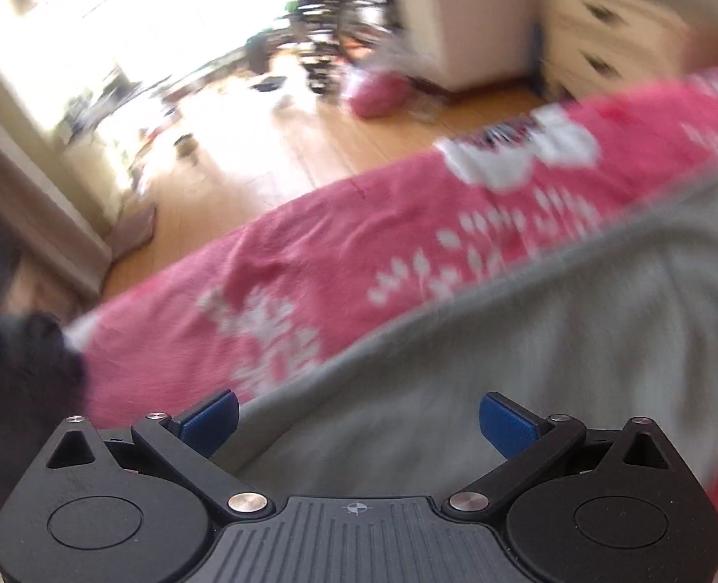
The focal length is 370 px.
The direct distance between the wooden floor at [282, 158] and the grey garment at [532, 338] works out to 1.34 m.
Along the camera's viewing axis, the cream dresser at [607, 38] is 0.75 m out.
Out of the pink flowered blanket at [307, 257] and the grey garment at [532, 338], the one further from the camera is the pink flowered blanket.
